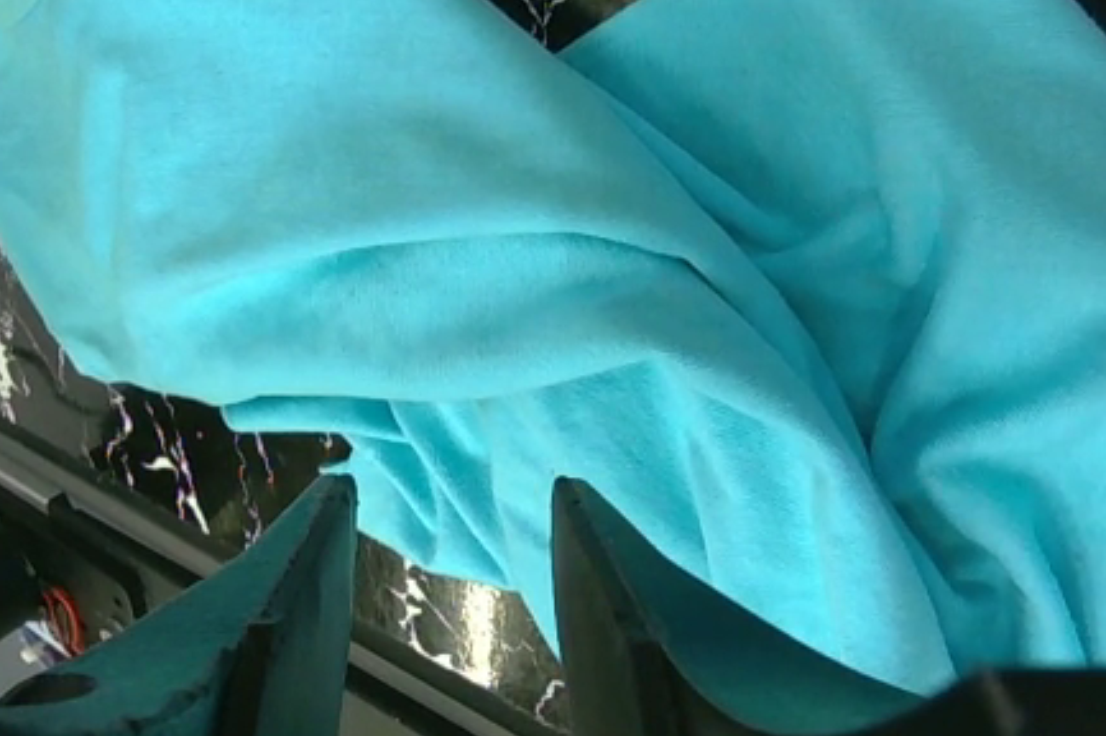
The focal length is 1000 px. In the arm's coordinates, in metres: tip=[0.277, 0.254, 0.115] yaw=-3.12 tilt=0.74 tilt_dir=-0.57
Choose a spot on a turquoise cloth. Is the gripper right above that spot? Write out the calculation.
Turquoise cloth: pixel (841, 264)
Where the gripper would land: (632, 358)
Error right in the image ≈ 0.024 m
Error up in the image ≈ 0.012 m
Image right, in the arm's axes = (cos(yaw), sin(yaw)) = (cos(-3.12), sin(-3.12)) = (-1.000, -0.022)
Image up, in the arm's axes = (-sin(yaw), cos(yaw)) = (0.022, -1.000)
Move = error right × image right + error up × image up = 0.024 × (-1.000, -0.022) + 0.012 × (0.022, -1.000) = (-0.024, -0.013) m
Goal = tip + move = (0.277, 0.254) + (-0.024, -0.013) = (0.253, 0.241) m
Distance to move = √((-0.024)² + (-0.013)²) = 0.027 m
Lined up (within 0.02 m)? 0.027 ≥ 0.02, so no
